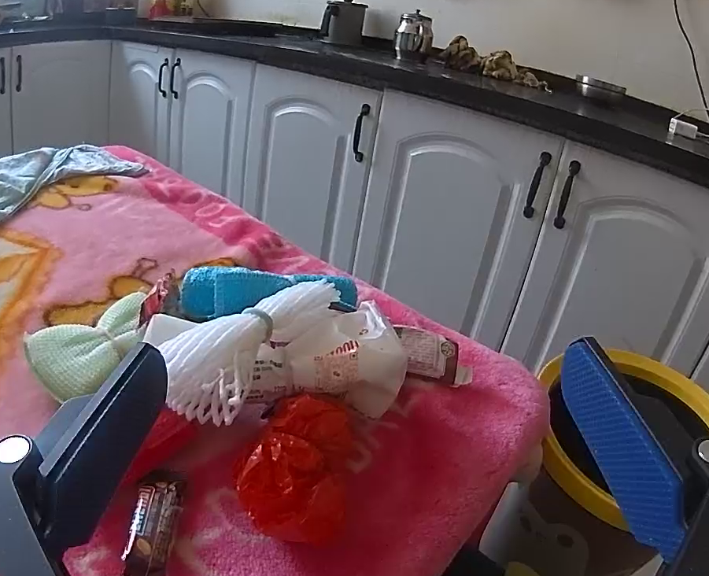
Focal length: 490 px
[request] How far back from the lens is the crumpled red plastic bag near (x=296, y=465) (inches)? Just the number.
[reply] 9.2
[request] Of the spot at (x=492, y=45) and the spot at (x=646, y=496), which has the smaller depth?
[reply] spot at (x=646, y=496)
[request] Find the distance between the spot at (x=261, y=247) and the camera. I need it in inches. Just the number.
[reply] 20.7
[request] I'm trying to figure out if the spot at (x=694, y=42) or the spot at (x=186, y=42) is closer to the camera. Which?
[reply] spot at (x=694, y=42)
